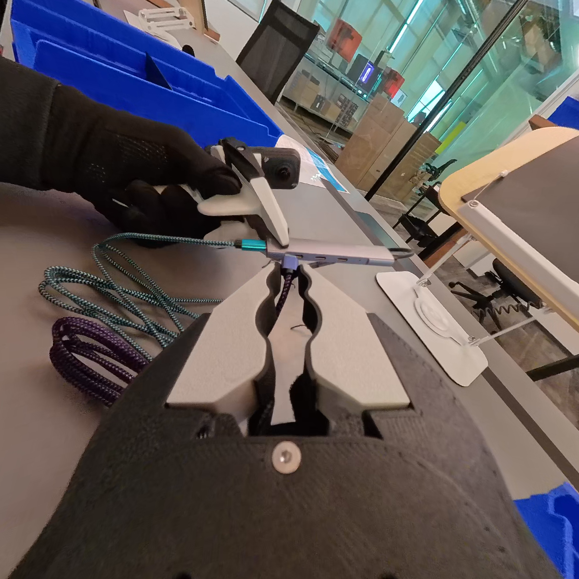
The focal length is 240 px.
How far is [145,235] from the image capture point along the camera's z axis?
197 mm

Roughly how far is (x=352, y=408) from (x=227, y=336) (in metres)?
0.04

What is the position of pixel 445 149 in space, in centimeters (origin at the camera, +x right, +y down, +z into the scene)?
(273.6, -245.1, 426.0)

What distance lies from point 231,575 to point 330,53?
19.982 ft

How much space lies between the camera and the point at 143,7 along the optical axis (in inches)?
40.47

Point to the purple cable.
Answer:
(90, 351)

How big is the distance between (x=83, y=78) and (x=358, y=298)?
405mm

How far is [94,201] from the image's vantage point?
22.0cm

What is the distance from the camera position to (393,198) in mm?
4103

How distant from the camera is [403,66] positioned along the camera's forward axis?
191.41 inches

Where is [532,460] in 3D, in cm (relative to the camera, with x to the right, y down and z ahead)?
(33.7, 23.6, 33.6)

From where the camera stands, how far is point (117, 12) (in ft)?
2.65

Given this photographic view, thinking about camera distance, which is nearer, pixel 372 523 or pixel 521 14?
pixel 372 523

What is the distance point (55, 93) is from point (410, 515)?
12.32 inches

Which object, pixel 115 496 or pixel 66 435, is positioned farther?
pixel 66 435

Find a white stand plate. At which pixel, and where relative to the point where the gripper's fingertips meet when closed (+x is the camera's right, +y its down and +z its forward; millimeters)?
[432,326], offset (251, 79, 274)

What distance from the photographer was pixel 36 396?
0.478ft

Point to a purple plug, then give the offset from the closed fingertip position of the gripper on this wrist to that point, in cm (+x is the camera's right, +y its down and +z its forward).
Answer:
(289, 261), offset (0.0, -0.2, -0.6)

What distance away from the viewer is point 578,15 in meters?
2.55

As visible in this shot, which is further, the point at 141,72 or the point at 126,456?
the point at 141,72

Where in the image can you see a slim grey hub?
(341, 252)
